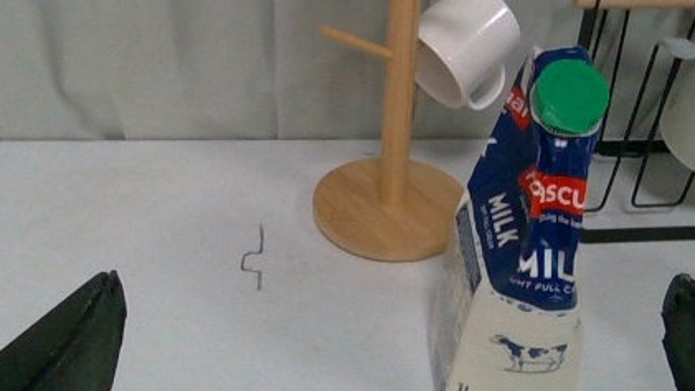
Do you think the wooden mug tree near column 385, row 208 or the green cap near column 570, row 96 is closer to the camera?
The green cap.
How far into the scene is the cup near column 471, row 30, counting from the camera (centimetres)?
45.1 centimeters.
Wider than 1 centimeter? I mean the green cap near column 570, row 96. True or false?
True.
